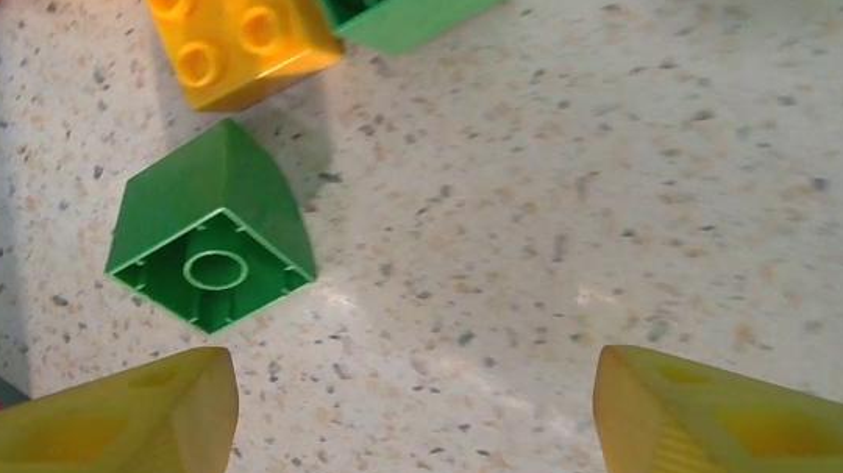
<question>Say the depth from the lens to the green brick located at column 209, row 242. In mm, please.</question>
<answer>Roughly 128 mm.</answer>
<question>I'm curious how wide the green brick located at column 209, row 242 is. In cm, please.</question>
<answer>Approximately 4.0 cm.</answer>
